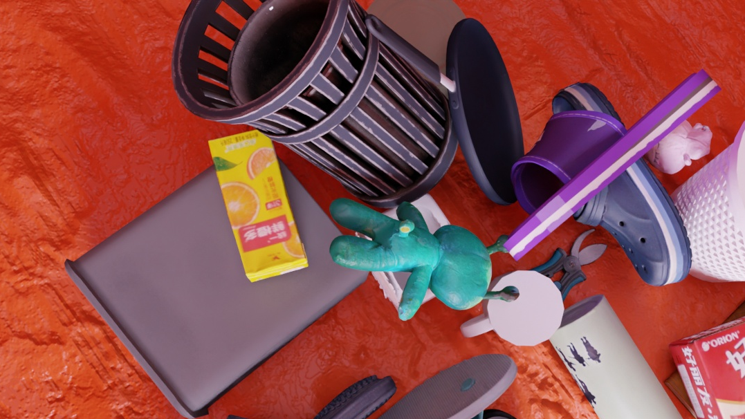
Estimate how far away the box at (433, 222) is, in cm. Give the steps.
Endpoints: (391, 208), (429, 300)
Real size ≈ 10.3 cm
Size in the image = √((429 - 391)² + (300 - 208)²) = 100 px
Focal length ≈ 630 px
Distance from the camera = focal length · real size / size in the image = 630 · 10.3 / 100 = 64.9 cm
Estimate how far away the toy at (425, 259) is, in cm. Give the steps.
Endpoints: (332, 242), (506, 251)
Real size ≈ 15.9 cm
Size in the image = √((506 - 332)² + (251 - 242)²) = 174 px
Distance from the camera = focal length · real size / size in the image = 630 · 15.9 / 174 = 57.6 cm
